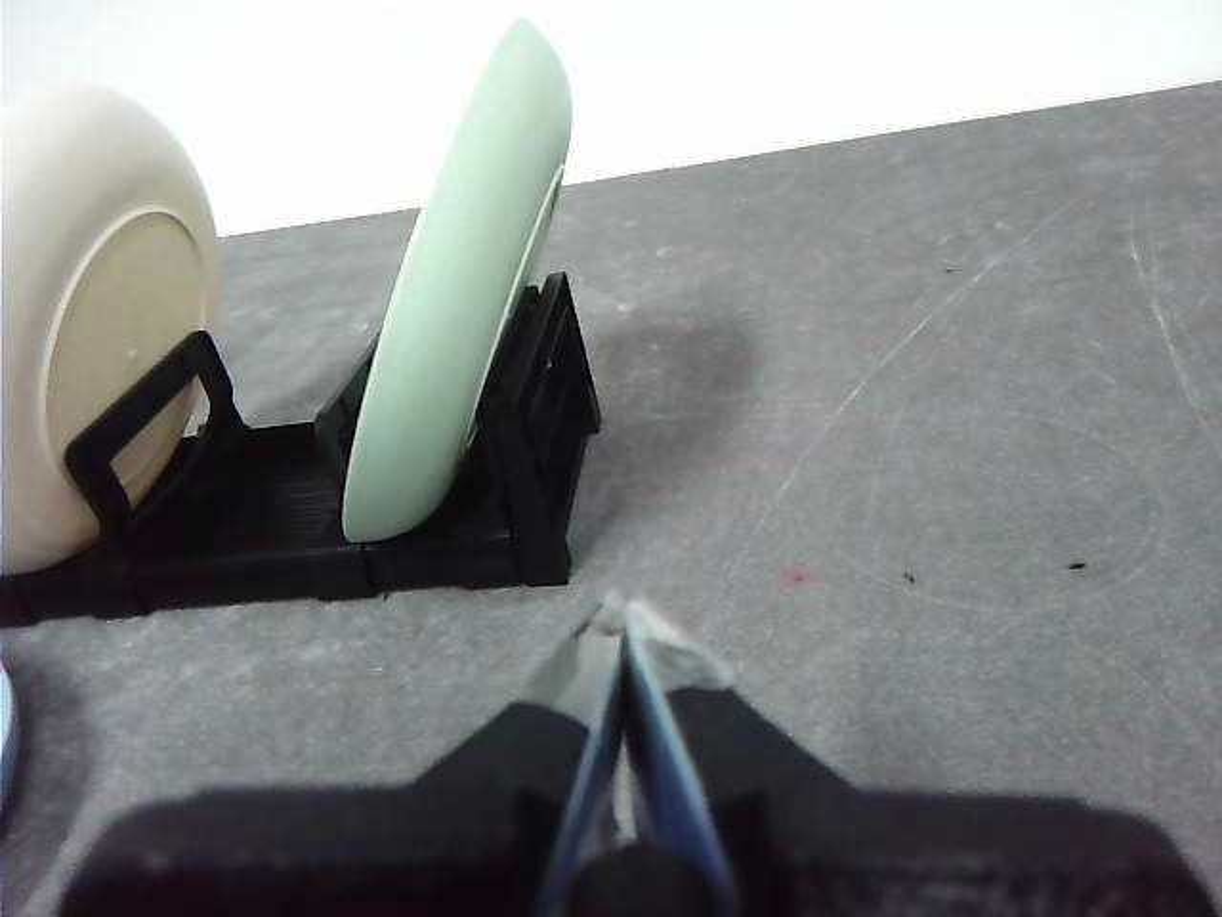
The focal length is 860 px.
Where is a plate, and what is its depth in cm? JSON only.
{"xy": [482, 228], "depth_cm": 24.1}
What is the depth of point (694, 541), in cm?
33.0
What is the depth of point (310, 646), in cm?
32.2
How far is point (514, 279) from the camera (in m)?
0.262
